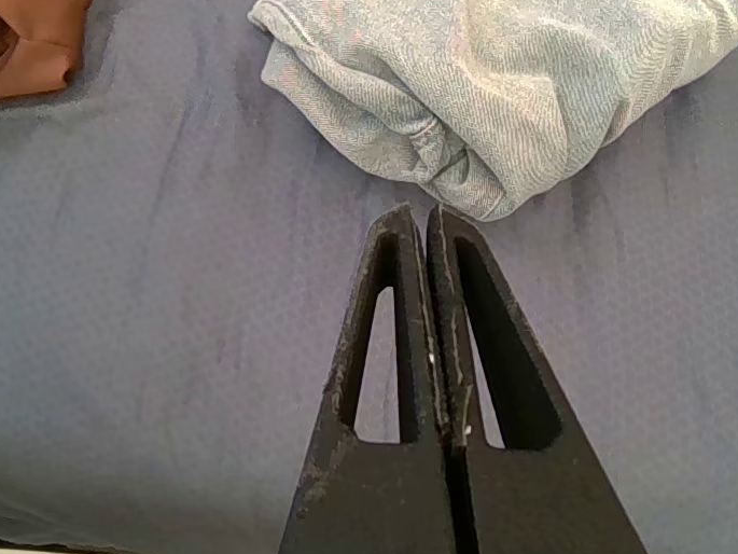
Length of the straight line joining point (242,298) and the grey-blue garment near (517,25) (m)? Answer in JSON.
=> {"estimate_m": 0.192}
